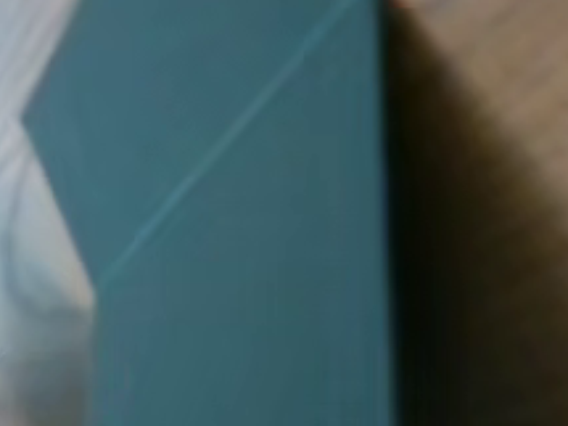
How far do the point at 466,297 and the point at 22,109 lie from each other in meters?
0.235

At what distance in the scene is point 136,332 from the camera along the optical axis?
0.295 m

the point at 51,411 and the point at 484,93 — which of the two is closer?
the point at 484,93

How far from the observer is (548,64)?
0.159 m

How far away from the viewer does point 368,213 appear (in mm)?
172

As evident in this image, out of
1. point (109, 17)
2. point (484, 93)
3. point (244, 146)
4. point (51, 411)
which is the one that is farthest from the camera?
point (51, 411)

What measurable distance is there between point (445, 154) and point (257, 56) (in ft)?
0.222

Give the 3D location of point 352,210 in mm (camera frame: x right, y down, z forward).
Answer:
(15, 0, 179)

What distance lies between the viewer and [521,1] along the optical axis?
0.531 ft

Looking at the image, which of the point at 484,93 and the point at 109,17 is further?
the point at 109,17

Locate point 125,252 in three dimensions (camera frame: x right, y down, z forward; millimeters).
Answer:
(-53, 15, 320)

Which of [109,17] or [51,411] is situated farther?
[51,411]

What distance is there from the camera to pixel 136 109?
11.46 inches

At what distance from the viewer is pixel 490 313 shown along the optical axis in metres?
0.183

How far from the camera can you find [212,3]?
0.244m

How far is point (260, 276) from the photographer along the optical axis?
0.701 ft

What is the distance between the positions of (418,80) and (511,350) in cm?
6.2

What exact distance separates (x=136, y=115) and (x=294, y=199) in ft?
0.337

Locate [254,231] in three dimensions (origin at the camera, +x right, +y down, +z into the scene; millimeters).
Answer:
(-6, 5, 222)

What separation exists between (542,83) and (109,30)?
17.1cm

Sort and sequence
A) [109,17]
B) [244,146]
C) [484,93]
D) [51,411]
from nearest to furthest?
[484,93] → [244,146] → [109,17] → [51,411]

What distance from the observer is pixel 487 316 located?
0.184 metres

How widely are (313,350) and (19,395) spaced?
0.313m
